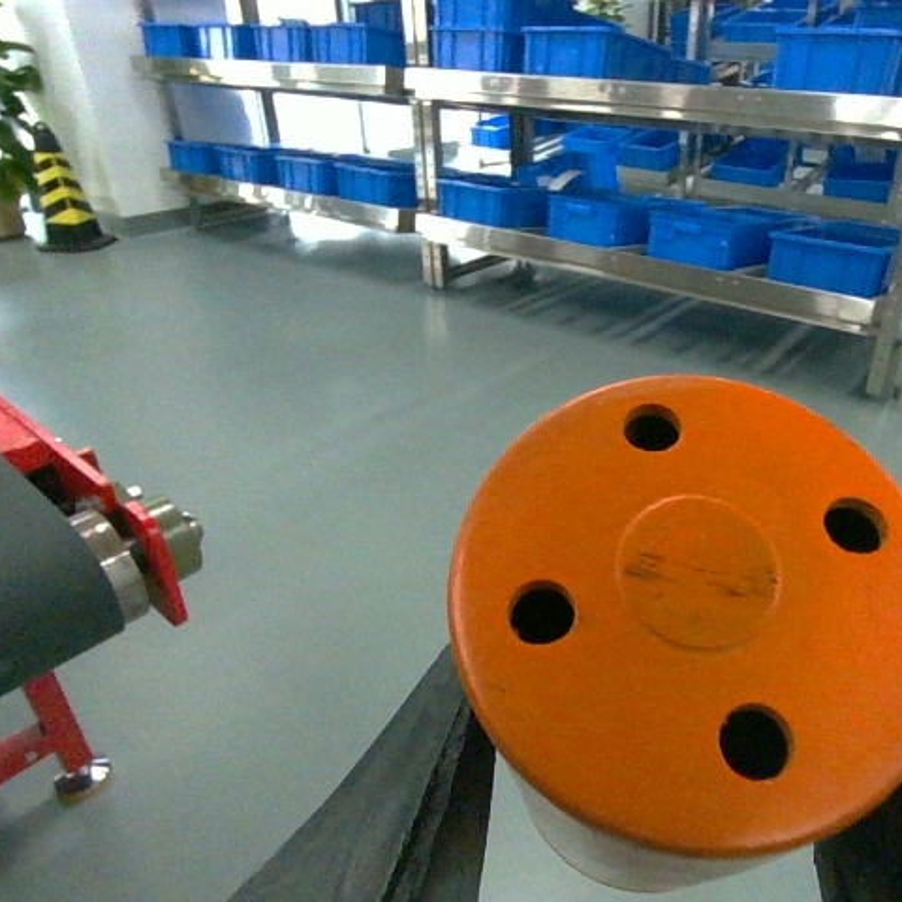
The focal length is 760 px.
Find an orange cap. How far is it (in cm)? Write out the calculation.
Location: (703, 609)
Edge pixels: (699, 378), (699, 855)
Size in pixels = 855 − 378 = 477 px
True size ≈ 4.1 cm
Distance from the camera = focal length × true size / size in pixels = 760 × 4.1 / 477 = 6.5 cm
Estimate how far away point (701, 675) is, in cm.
6.3
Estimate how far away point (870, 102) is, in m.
1.989
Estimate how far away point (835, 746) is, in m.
0.062
